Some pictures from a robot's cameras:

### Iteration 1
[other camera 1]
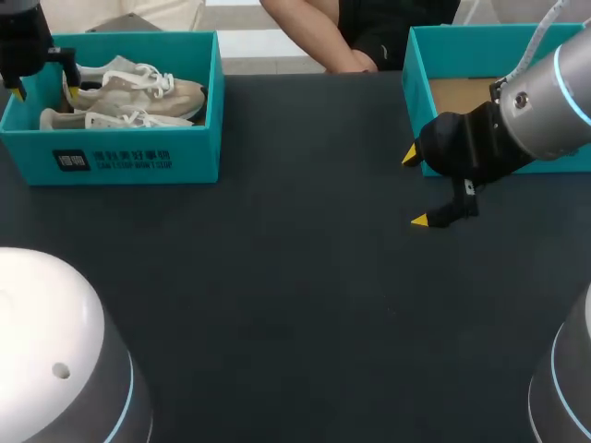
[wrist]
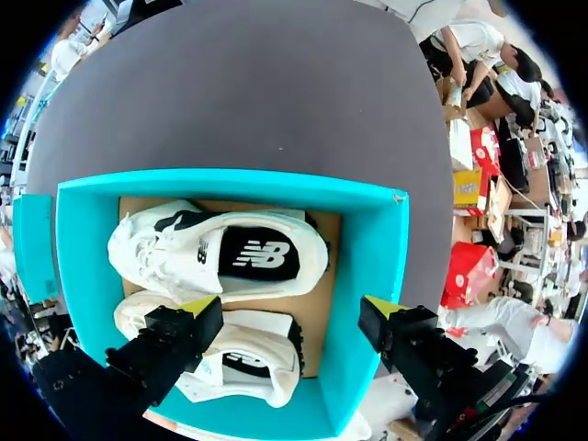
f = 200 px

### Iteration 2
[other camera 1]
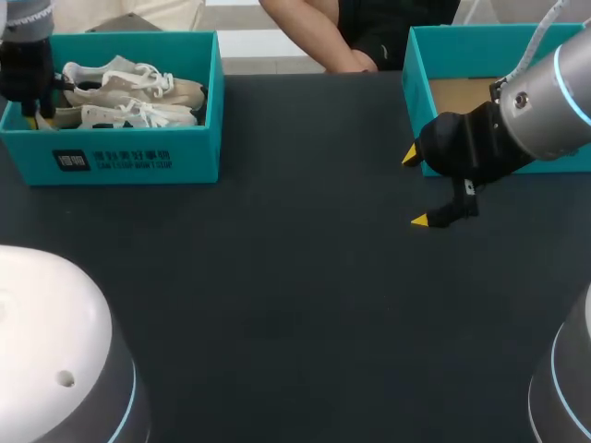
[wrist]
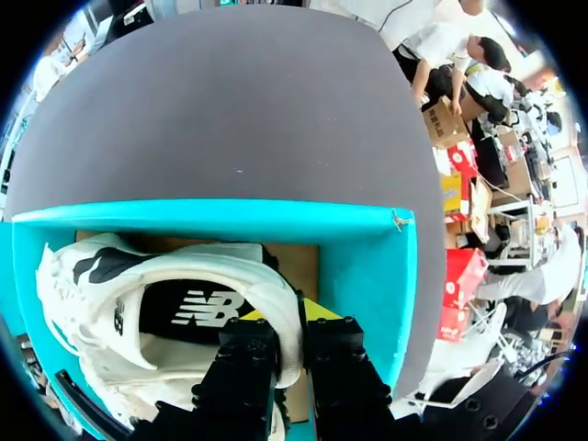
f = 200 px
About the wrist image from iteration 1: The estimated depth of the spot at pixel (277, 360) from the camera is sixteen centimetres.
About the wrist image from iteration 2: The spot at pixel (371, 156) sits twenty-four centimetres from the camera.
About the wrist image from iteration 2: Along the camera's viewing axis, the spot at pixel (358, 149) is twenty-four centimetres out.
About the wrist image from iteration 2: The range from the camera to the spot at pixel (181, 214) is six centimetres.
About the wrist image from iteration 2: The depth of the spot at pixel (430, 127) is ninety-two centimetres.
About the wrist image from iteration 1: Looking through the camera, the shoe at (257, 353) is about seventeen centimetres away.
